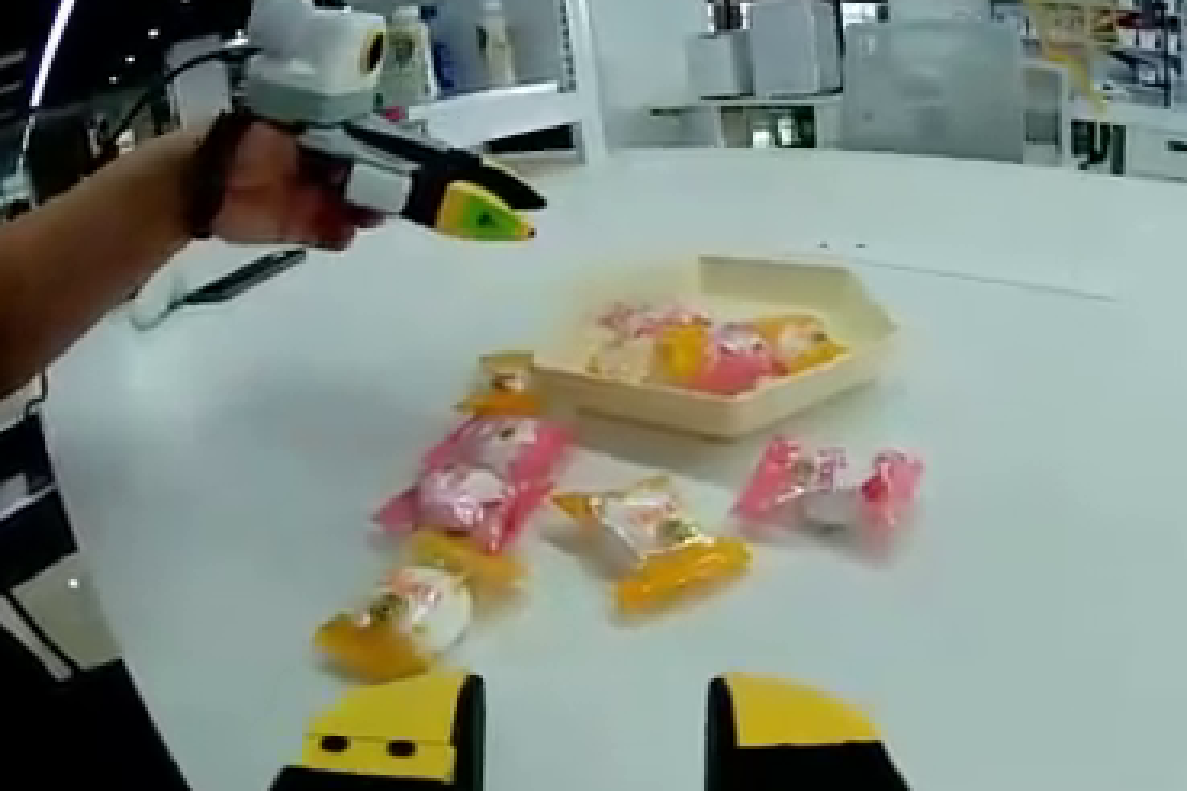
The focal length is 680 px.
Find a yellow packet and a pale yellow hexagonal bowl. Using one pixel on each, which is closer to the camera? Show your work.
Yellow packet: at (413, 615), depth ≈ 20.9 cm
Pale yellow hexagonal bowl: at (735, 287), depth ≈ 47.1 cm
Depths: 20.9 < 47.1
Closer to the camera: yellow packet
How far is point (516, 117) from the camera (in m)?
1.110
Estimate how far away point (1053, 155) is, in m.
1.790
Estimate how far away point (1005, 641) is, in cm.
17.8
